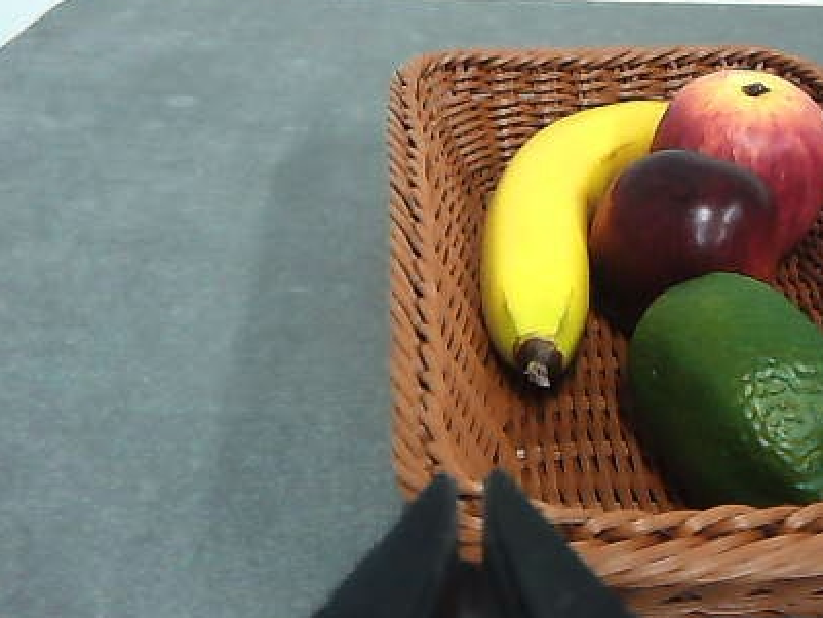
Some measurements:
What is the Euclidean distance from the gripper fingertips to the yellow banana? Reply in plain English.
About 9.1 inches from the yellow banana.
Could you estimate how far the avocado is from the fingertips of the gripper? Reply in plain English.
I'd put it at 5.1 inches.
